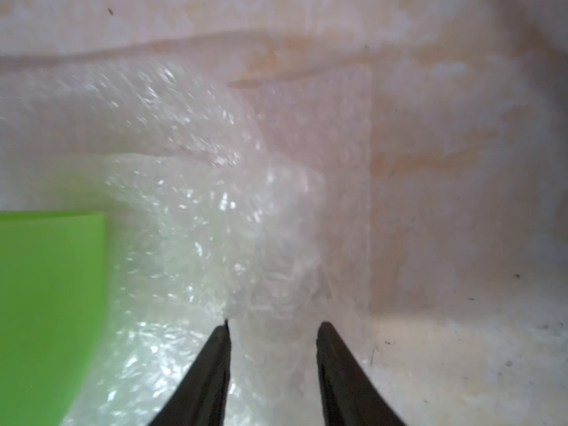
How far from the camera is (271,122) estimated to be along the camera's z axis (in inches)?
5.24

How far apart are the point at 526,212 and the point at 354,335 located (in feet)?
0.331

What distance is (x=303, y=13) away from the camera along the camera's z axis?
131mm

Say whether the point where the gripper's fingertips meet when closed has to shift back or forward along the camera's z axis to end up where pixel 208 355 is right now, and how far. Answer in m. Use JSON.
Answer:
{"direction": "back", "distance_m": 0.020}

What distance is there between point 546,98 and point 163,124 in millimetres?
198

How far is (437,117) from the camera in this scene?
125 mm

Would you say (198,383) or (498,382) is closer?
(198,383)

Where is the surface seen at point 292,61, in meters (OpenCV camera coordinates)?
(0.004, -0.079, 0.132)

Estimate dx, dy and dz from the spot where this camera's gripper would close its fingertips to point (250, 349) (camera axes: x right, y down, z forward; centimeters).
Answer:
(-1.4, 2.3, 4.1)

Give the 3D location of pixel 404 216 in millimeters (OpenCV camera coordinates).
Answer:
(62, 2, 128)

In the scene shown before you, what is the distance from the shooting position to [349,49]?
0.422 ft

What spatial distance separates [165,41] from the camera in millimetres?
141

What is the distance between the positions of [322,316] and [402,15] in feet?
0.504

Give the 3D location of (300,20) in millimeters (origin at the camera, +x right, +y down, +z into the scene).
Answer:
(9, -100, 131)

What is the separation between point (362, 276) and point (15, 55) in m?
0.272

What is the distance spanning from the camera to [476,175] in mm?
124

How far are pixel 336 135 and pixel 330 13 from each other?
6.2 centimetres

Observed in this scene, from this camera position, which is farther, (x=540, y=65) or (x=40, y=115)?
(x=40, y=115)

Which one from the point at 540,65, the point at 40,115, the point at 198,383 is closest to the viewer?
the point at 198,383

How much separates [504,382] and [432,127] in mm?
123

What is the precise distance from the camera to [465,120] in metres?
0.123

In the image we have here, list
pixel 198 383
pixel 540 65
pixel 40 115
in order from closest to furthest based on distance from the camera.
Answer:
1. pixel 198 383
2. pixel 540 65
3. pixel 40 115

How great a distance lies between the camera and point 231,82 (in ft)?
0.446

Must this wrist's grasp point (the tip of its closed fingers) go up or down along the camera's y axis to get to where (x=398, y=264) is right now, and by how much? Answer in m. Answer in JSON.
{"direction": "up", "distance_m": 0.024}

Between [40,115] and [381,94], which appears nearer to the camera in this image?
[381,94]

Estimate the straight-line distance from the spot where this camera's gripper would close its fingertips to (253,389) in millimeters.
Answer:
62

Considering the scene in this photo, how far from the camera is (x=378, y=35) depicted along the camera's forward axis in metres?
0.127
